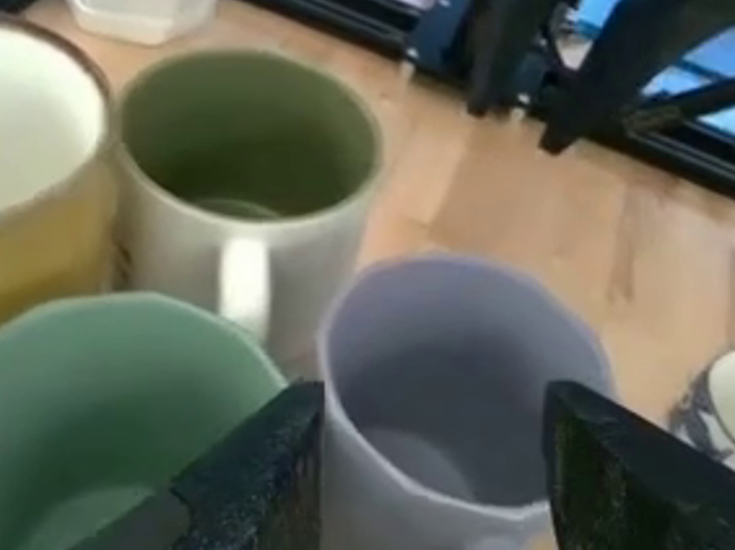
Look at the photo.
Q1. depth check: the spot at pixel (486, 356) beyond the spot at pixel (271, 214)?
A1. no

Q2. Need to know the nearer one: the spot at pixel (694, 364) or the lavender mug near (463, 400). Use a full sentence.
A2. From the camera's viewpoint, the closer of the spot at pixel (694, 364) and the lavender mug near (463, 400) is the lavender mug near (463, 400).

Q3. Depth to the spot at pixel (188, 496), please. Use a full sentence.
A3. Looking through the camera, the spot at pixel (188, 496) is about 73 millimeters away.

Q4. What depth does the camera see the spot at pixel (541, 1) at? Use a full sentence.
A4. The depth of the spot at pixel (541, 1) is 244 millimeters.

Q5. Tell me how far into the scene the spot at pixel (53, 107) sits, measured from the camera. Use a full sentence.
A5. Seen from the camera, the spot at pixel (53, 107) lies at a depth of 255 millimeters.

